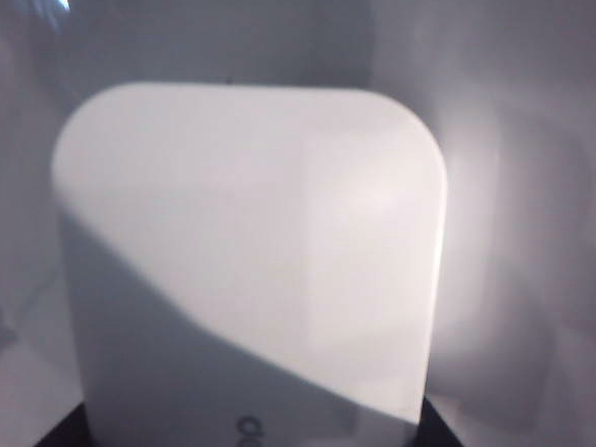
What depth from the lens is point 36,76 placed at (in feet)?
0.535

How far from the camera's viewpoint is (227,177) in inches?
2.84

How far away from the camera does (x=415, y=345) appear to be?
0.080 metres

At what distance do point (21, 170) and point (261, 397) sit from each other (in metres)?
0.139

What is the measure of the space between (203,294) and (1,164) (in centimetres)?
13.5

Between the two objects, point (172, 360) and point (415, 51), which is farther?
point (415, 51)

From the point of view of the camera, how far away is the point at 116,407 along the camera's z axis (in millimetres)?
83

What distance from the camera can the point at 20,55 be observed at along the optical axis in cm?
16.2

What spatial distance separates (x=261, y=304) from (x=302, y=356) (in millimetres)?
12

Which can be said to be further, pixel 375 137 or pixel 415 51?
pixel 415 51

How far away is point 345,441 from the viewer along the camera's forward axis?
3.35 inches

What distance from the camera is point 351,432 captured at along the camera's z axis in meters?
0.085

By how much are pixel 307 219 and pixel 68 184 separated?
0.037m

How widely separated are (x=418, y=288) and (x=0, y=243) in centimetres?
16.6

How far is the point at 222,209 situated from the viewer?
0.073 m

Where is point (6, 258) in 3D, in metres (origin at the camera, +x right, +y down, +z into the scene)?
(-0.111, 0.013, 0.179)

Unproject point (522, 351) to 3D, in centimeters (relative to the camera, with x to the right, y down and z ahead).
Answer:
(8.4, 4.8, 17.4)

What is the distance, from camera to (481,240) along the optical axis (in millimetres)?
164

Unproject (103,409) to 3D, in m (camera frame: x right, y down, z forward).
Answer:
(-0.034, 0.033, 0.083)

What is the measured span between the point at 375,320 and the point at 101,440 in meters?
0.054
